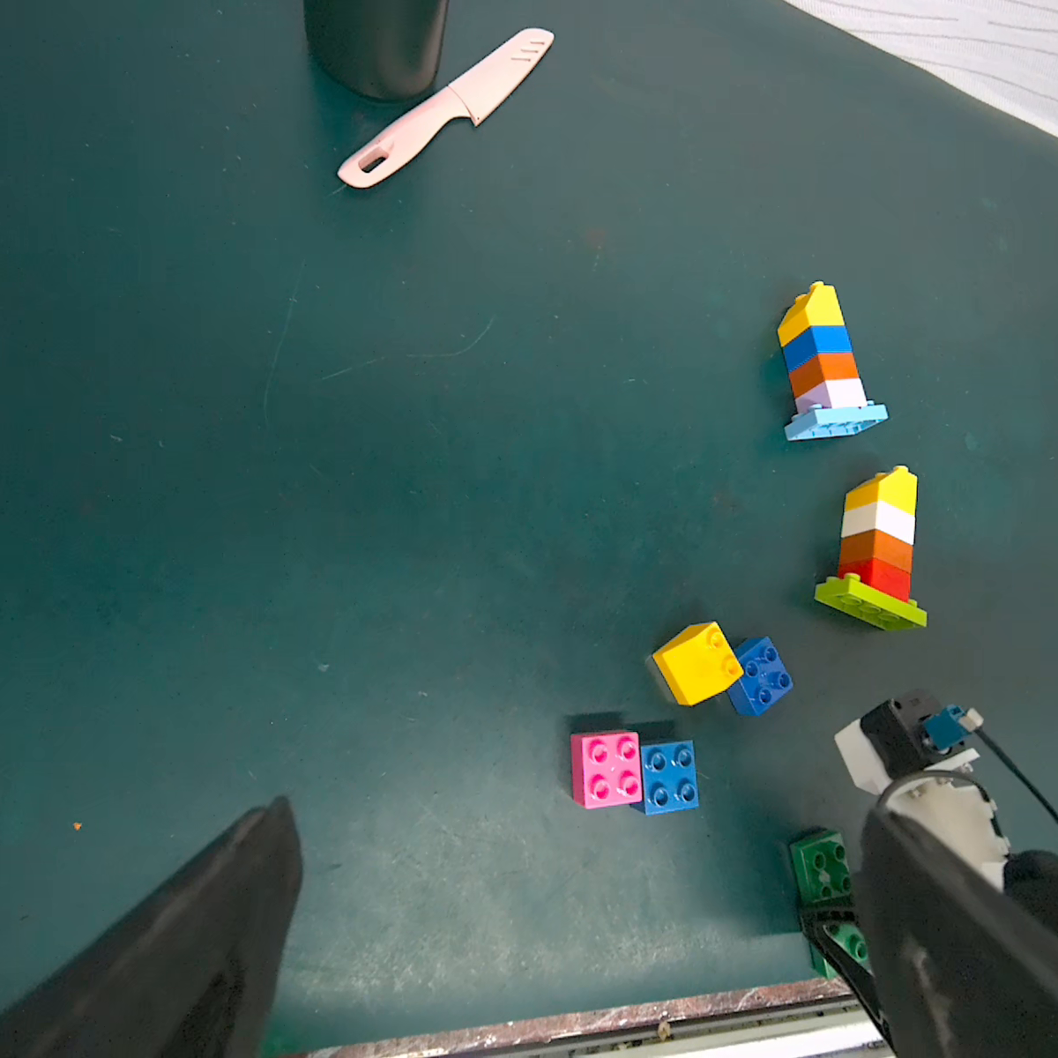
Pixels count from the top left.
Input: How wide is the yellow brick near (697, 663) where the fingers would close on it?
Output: The yellow brick near (697, 663): about 0.04 metres.
